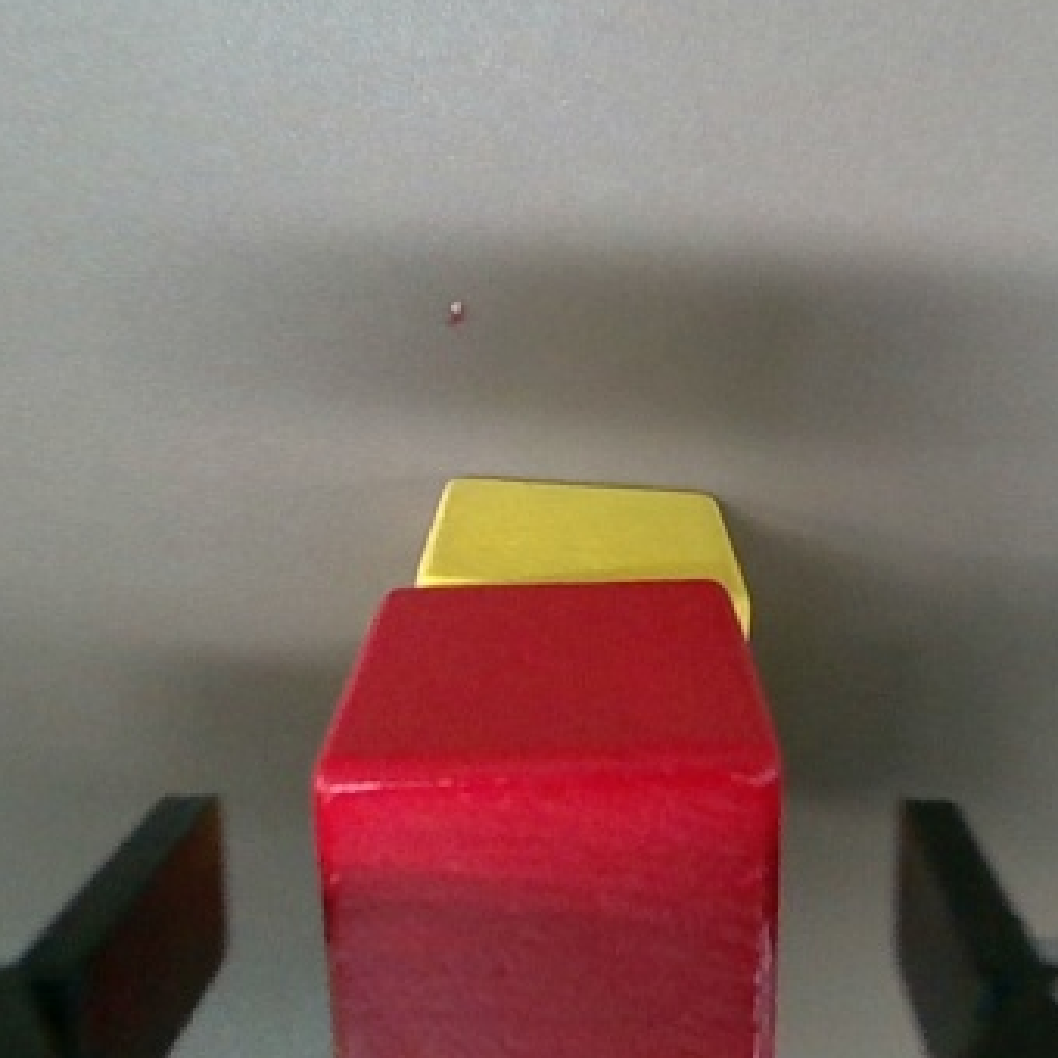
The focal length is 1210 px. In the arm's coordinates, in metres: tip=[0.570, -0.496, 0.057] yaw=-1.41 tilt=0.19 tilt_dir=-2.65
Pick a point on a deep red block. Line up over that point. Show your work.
Deep red block: pixel (549, 863)
Where the gripper would land: (562, 833)
Offset right in the image ≈ 0.000 m
Offset up in the image ≈ 0.023 m (as if seen from straight overhead; perspective puts the point's pixel below the landing spot)
Image right, in the arm's axes = (cos(yaw), sin(yaw)) = (cos(-1.41), sin(-1.41)) = (0.160, -0.987)
Image up, in the arm's axes = (-sin(yaw), cos(yaw)) = (0.987, 0.160)
Move = offset right * image right + offset up * image up = 0.000 * (0.160, -0.987) + 0.023 * (0.987, 0.160) = (0.023, 0.004) m
Goal = tip + move = (0.570, -0.496) + (0.023, 0.004) = (0.593, -0.492) m
Distance to move = sqrt(0.023^2 + 0.004^2) = 0.023 m
Lined up before the move (within 0.02 m)? 0.023 >= 0.02, so no
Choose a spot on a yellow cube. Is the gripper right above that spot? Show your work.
Yellow cube: pixel (577, 539)
Where the gripper would land: (562, 833)
Offset right in the image ≈ 0.003 m
Offset up in the image ≈ 0.028 m
Image right, in the arm's axes = (cos(yaw), sin(yaw)) = (cos(-1.41), sin(-1.41)) = (0.160, -0.987)
Image up, in the arm's axes = (-sin(yaw), cos(yaw)) = (0.987, 0.160)
Move = offset right * image right + offset up * image up = 0.003 * (0.160, -0.987) + 0.028 * (0.987, 0.160) = (0.028, 0.002) m
Goal = tip + move = (0.570, -0.496) + (0.028, 0.002) = (0.598, -0.494) m
Distance to move = sqrt(0.028^2 + 0.002^2) = 0.028 m
Lined up (within 0.02 m)? 0.028 >= 0.02, so no
